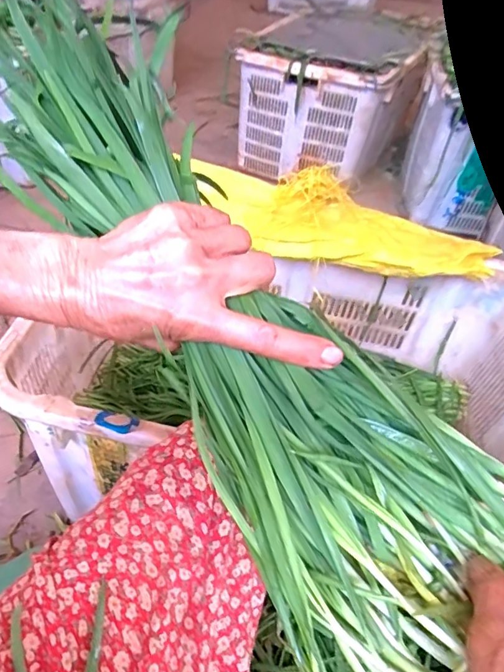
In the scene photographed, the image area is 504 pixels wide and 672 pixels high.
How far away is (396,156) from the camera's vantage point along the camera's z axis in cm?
208.6

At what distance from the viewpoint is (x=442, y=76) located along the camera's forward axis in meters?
1.488

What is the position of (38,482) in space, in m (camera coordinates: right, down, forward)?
(-0.389, 0.266, 0.809)

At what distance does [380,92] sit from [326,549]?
146.7cm

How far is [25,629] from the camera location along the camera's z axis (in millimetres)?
319

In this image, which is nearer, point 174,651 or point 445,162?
point 174,651

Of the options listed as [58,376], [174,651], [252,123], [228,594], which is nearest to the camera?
[174,651]

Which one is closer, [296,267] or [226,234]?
[226,234]

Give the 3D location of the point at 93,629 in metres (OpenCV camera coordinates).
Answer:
(-0.119, 0.221, 0.326)

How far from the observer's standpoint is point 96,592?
33.4cm

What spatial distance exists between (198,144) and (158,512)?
71.05 inches

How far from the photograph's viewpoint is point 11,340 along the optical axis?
56.0 cm

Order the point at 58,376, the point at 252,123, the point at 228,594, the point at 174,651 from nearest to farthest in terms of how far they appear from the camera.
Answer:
the point at 174,651
the point at 228,594
the point at 58,376
the point at 252,123

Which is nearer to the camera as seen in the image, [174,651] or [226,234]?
[226,234]

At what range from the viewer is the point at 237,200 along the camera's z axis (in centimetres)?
87.5

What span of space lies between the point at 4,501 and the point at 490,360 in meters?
0.845

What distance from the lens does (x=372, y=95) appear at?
1501mm

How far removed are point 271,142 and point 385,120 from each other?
0.347m

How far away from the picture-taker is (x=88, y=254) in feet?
0.922

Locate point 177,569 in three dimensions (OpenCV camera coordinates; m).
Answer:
(-0.057, 0.178, 0.344)

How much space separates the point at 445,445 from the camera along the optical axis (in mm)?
285

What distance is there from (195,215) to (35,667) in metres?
0.337

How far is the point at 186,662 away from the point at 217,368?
0.219m
